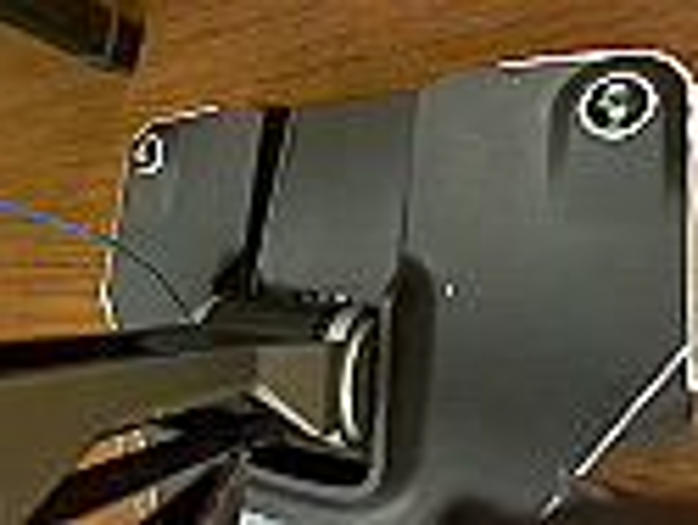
1. What's the as-the-crow-flies distance from pixel <644, 360> to pixel <259, 86> in cm? A rough figure will do. Tell me briefly.
Approximately 66 cm.
2. Checking: how far is pixel <622, 170> from my camera right now in cm? A rough figure will do. Tell me briefly.
42 cm, roughly.
3. What distance is pixel <471, 131> from the camera at in cm? A rough figure will do. Tell me briefly.
About 48 cm.
4. Is the separation between pixel <628, 399> and the camera under 88 cm?
Yes
5. Is pixel <644, 360> in excess of 92 cm from the lens?
No
6. What's the range from the camera to pixel <259, 86> in cm? A rough figure will do. Tell me briefly.
Depth: 81 cm.
7. For this image, determine the depth of pixel <214, 198>. Answer in cm. A rough figure will do. Answer in a sentence.
I'd estimate 60 cm.
